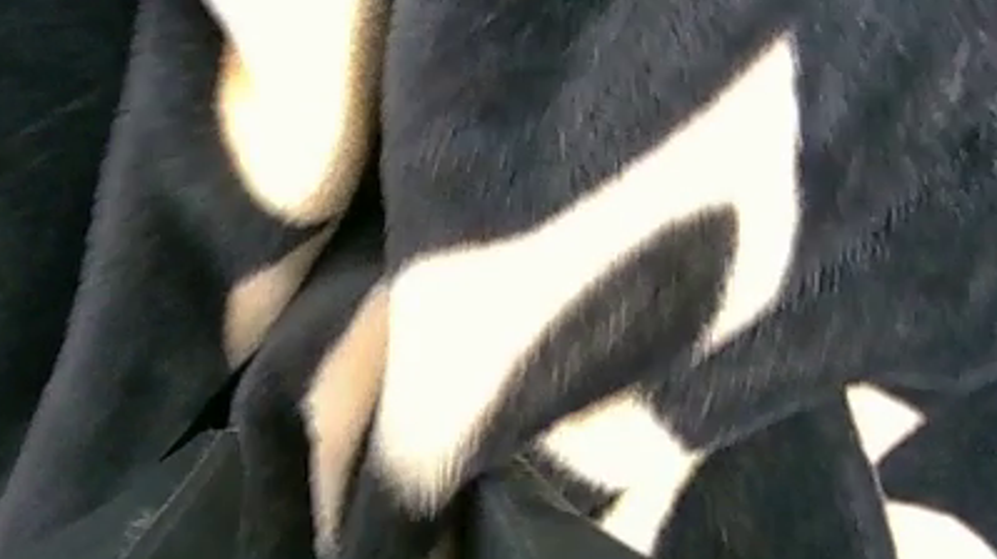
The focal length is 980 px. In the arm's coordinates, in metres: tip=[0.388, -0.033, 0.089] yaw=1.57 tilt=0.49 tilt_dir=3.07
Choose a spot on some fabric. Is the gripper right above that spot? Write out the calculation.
Fabric: pixel (580, 108)
Where the gripper would land: (348, 452)
Error right in the picture ≈ 0.032 m
Error up in the picture ≈ 0.052 m
Picture right, in the arm's axes = (cos(yaw), sin(yaw)) = (cos(1.57), sin(1.57)) = (0.001, 1.000)
Picture up, in the arm's axes = (-sin(yaw), cos(yaw)) = (-1.000, 0.001)
Move = error right × picture right + error up × picture up = 0.032 × (0.001, 1.000) + 0.052 × (-1.000, 0.001) = (-0.052, 0.032) m
Target = tip + move = (0.388, -0.033) + (-0.052, 0.032) = (0.336, -0.001) m
Length of the move = √((-0.052)² + 0.032²) = 0.061 m
Lined up (within 0.02 m)? 0.061 ≥ 0.02, so no
